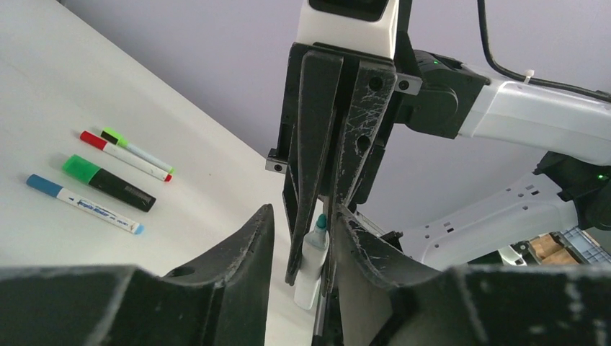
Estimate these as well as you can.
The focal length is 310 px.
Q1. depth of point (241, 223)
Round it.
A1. 48 centimetres

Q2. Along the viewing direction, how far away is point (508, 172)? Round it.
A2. 68 centimetres

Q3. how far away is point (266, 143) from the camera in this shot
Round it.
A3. 71 centimetres

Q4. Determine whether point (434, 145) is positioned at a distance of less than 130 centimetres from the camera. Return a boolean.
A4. true

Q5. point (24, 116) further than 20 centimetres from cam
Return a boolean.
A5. true

